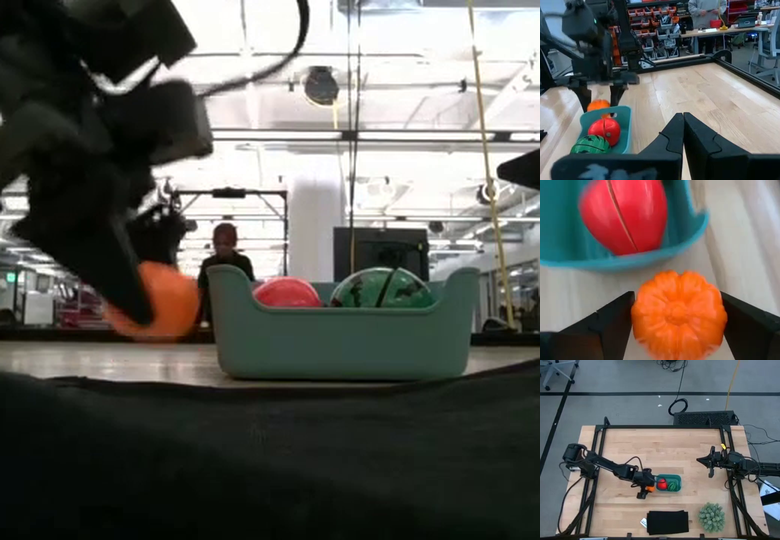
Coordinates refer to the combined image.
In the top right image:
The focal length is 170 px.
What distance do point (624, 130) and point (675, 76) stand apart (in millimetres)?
347

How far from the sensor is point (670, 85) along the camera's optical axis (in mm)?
567

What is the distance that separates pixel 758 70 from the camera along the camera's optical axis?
98.61 inches

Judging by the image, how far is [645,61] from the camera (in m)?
0.761

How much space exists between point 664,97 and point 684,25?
202.2 cm

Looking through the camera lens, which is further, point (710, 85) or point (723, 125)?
point (710, 85)

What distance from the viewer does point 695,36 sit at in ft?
7.247

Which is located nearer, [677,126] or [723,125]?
[677,126]

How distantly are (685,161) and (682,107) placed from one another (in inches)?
6.81

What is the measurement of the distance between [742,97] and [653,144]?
437mm

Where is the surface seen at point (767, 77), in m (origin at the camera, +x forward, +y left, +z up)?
(2.307, -1.548, 0.184)

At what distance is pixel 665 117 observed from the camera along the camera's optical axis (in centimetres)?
40.0

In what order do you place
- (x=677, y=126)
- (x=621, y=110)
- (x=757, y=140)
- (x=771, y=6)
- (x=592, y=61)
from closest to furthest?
(x=677, y=126) < (x=757, y=140) < (x=592, y=61) < (x=621, y=110) < (x=771, y=6)

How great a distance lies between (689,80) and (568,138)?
407 millimetres

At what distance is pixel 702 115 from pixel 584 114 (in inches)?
10.19

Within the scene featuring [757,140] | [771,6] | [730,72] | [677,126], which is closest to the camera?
[677,126]

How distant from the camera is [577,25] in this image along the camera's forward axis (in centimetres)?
30.6

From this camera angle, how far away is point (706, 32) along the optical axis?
7.269 feet

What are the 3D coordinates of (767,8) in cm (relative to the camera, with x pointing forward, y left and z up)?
(307.6, -206.6, 157.4)

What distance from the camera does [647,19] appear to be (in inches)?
81.68

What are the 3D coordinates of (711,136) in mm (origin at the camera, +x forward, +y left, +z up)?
(69, -22, -20)

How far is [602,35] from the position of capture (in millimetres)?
356

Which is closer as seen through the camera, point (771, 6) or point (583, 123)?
point (583, 123)
